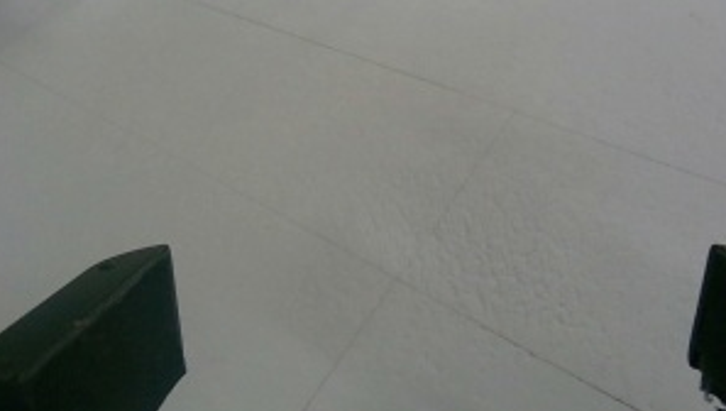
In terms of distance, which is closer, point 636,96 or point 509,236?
point 509,236

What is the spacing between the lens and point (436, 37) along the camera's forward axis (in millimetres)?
268

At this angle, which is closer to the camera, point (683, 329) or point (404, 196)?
point (683, 329)

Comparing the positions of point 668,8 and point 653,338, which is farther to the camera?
point 668,8

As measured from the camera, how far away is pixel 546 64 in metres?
0.243

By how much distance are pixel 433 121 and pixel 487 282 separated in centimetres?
8.2

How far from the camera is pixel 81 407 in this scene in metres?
0.066

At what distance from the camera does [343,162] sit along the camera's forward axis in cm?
23.5

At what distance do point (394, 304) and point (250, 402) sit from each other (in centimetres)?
6.1

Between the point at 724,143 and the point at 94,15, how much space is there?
0.350 m

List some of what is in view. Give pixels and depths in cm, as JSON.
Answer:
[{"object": "tabletop", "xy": [553, 221], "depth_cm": 19.8}]

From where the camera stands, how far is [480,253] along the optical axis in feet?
0.647

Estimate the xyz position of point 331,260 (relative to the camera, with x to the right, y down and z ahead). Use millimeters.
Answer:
(-12, 22, 209)

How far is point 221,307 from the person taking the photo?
0.208 meters

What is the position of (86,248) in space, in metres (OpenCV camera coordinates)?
(-0.122, 0.019, 0.238)

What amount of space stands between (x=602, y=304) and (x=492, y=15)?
0.523 feet

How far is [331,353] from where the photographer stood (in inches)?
7.39

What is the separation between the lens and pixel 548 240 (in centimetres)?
19.4
